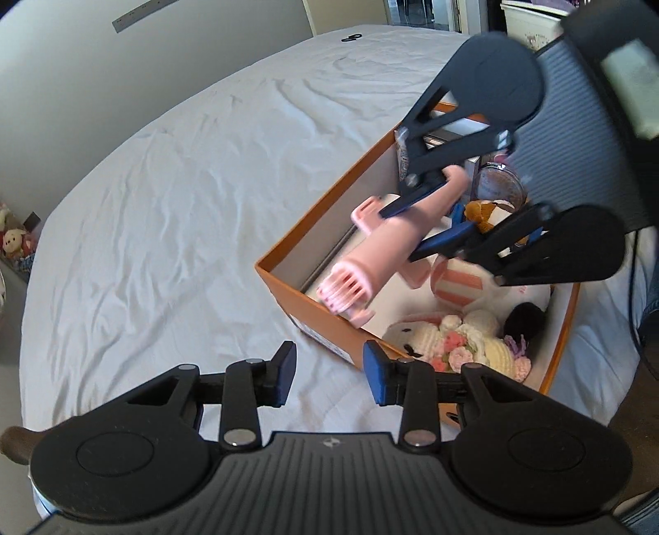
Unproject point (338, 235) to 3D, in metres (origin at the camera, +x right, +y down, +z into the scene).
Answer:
(0.007, -0.036, 0.294)

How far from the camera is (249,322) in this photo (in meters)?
0.334

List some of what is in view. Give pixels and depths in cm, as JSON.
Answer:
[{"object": "bed", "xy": [185, 198], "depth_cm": 51.3}]

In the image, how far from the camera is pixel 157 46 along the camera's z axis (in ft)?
4.077

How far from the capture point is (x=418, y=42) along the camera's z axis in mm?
801

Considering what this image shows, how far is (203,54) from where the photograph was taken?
1.452m

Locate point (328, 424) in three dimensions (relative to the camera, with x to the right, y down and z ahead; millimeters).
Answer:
(-3, 141, 254)

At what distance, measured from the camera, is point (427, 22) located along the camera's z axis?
2761mm

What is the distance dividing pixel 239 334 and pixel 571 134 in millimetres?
339

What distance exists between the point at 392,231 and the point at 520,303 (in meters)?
0.128

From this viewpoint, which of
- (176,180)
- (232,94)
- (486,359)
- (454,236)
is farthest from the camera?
(232,94)

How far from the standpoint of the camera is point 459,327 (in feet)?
0.694

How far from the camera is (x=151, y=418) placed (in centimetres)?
5.7

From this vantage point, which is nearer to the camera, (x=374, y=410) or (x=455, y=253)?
(x=455, y=253)

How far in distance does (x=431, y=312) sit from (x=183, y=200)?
1.582ft

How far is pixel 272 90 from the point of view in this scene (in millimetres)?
745

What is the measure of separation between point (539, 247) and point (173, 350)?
0.379 meters

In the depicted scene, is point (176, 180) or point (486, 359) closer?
point (486, 359)
